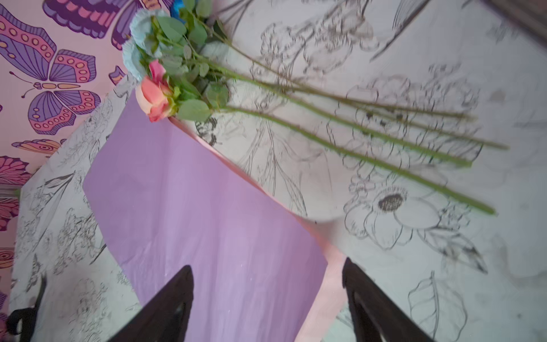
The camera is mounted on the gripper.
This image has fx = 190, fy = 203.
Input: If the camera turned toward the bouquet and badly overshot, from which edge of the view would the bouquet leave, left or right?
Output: right
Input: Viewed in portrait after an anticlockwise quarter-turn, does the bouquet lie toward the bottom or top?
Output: bottom
